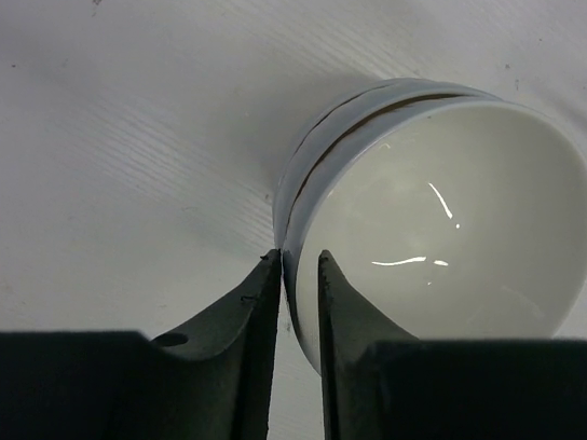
the surface at (x=245, y=263) camera distance: 25.9 cm
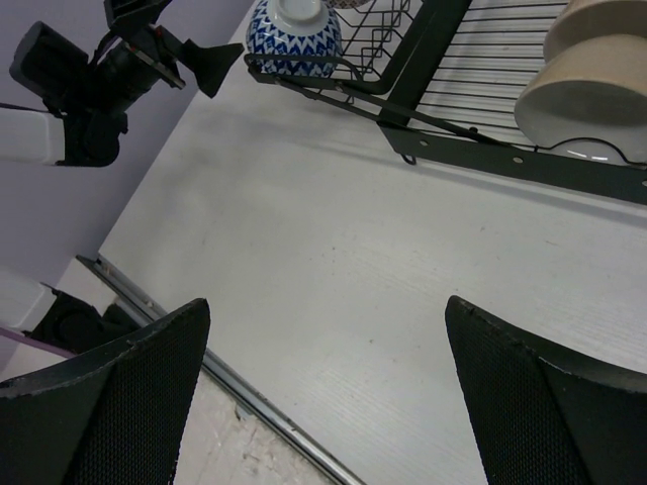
the surface at (x=170, y=239) camera distance: 64.9 cm
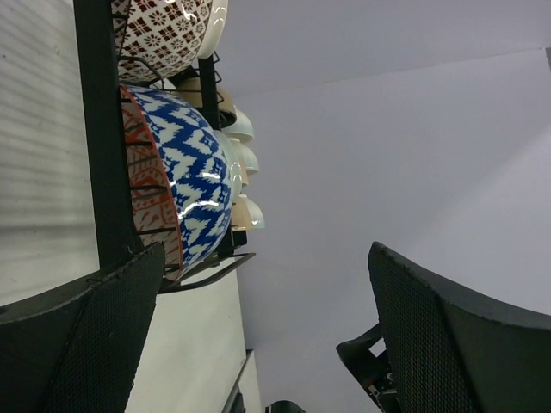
the surface at (x=119, y=387) camera distance: 10.7 cm
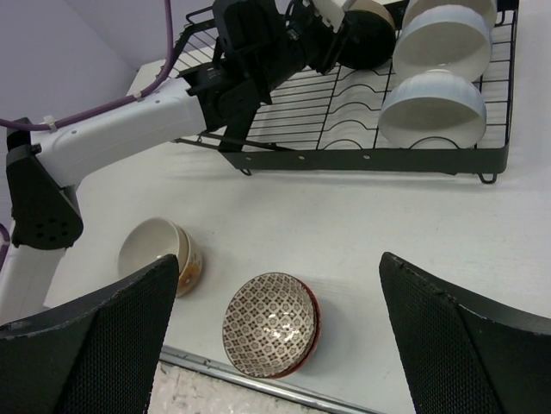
the surface at (x=348, y=175) camera distance: 49.1 cm
